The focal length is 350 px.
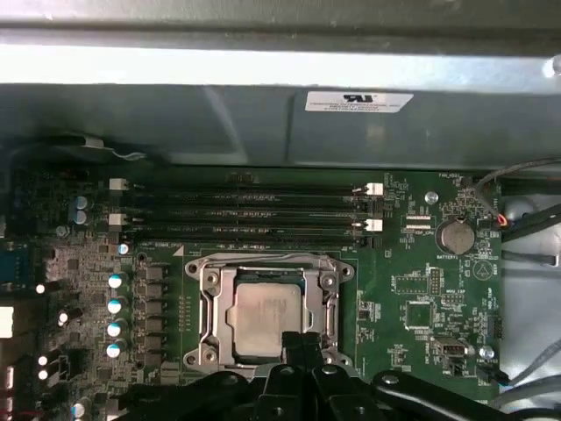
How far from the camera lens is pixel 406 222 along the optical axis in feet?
0.701

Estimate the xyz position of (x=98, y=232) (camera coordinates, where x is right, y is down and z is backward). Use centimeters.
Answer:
(-11.1, 1.1, -21.3)

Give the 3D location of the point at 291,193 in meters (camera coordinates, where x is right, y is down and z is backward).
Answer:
(0.008, -0.013, -0.212)

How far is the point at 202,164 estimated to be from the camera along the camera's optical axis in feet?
0.705

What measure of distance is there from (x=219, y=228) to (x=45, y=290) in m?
0.110

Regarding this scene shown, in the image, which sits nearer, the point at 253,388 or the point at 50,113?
the point at 253,388

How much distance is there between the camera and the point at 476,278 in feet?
0.699

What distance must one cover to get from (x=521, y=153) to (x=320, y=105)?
0.376ft

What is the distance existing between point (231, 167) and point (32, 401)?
0.600ft

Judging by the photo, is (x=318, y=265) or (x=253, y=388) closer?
(x=253, y=388)

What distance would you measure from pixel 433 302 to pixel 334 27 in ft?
0.631

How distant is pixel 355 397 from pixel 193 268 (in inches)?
5.59

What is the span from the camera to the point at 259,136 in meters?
0.150

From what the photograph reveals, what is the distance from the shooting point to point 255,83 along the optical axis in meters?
0.066

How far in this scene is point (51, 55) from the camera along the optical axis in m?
0.065

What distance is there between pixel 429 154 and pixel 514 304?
0.131 meters

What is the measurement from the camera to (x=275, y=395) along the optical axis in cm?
9.3

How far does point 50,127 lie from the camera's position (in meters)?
0.149

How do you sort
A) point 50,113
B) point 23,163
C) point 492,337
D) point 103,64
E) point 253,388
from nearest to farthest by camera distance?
point 103,64, point 253,388, point 50,113, point 23,163, point 492,337

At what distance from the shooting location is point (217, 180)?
21.4cm

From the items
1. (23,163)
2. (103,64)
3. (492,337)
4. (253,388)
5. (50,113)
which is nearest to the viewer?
(103,64)

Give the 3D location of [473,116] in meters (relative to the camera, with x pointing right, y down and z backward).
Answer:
(0.063, -0.032, -0.112)
